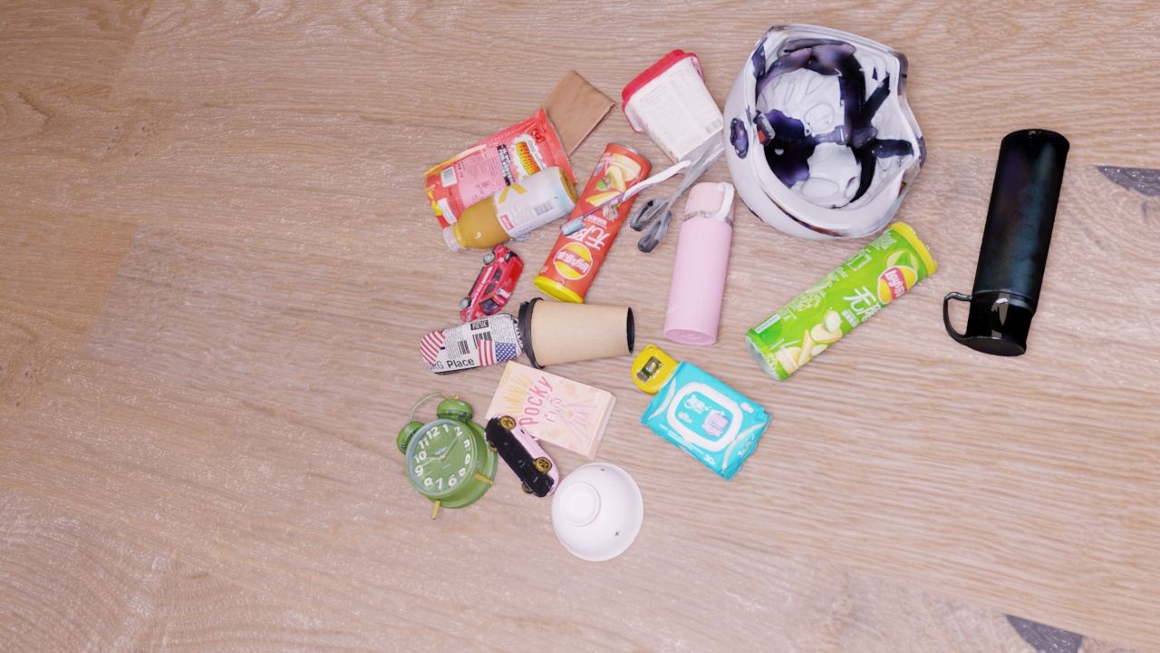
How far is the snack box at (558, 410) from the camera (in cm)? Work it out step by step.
Edges: (497, 386), (606, 426)
True size ~ 14.8 cm
Apparent size = sqrt((606 - 497)**2 + (426 - 386)**2) = 116 px
Focal length ~ 830 px
Depth = focal length * true size / apparent size = 830 * 14.8 / 116 = 105.9 cm
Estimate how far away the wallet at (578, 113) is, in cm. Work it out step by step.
Edges: (612, 100), (565, 153)
True size ~ 10.3 cm
Apparent size = sqrt((612 - 565)**2 + (153 - 100)**2) = 71 px
Depth = focal length * true size / apparent size = 830 * 10.3 / 71 = 120.4 cm
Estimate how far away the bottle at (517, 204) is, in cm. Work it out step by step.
Edges: (446, 243), (572, 184)
True size ~ 19.1 cm
Apparent size = sqrt((572 - 446)**2 + (243 - 184)**2) = 139 px
Depth = focal length * true size / apparent size = 830 * 19.1 / 139 = 114.1 cm
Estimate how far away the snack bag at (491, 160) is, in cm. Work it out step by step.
Edges: (432, 209), (562, 144)
True size ~ 20.8 cm
Apparent size = sqrt((562 - 432)**2 + (209 - 144)**2) = 145 px
Depth = focal length * true size / apparent size = 830 * 20.8 / 145 = 119.1 cm
